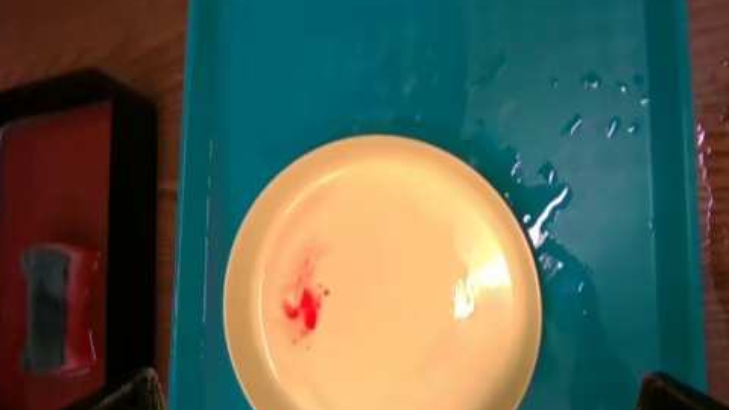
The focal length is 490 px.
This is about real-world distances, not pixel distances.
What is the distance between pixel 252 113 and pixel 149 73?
10.7 centimetres

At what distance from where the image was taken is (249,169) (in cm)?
33.4

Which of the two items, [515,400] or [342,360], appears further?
[342,360]

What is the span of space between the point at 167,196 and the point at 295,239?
0.115 m

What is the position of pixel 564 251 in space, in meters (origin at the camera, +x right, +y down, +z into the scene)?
(0.103, 0.024, 0.247)

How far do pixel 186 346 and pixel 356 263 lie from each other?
13.3cm

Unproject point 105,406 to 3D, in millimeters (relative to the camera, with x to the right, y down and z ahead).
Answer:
(-41, 32, 79)

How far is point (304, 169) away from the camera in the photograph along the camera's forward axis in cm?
30.2

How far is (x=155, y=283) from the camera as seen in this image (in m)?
0.355

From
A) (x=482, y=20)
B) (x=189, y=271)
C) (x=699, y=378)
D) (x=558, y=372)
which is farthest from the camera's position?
(x=189, y=271)

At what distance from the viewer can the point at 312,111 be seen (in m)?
0.320

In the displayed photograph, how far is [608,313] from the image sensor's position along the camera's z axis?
0.235 m

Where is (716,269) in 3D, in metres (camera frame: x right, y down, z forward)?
(0.166, 0.030, 0.219)

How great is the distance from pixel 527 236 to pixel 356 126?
122mm

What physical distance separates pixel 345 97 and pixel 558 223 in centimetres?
14.9

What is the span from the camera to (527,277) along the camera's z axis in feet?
0.808

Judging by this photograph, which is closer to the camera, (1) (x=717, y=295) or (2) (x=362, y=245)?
(1) (x=717, y=295)

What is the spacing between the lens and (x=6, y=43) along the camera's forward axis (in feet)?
1.515

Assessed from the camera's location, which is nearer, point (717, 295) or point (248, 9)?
point (717, 295)

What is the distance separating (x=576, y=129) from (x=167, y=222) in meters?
0.276

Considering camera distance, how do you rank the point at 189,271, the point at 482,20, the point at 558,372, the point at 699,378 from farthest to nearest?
1. the point at 189,271
2. the point at 482,20
3. the point at 558,372
4. the point at 699,378

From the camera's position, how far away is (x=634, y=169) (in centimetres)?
23.9

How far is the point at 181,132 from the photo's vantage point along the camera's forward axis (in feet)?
1.134
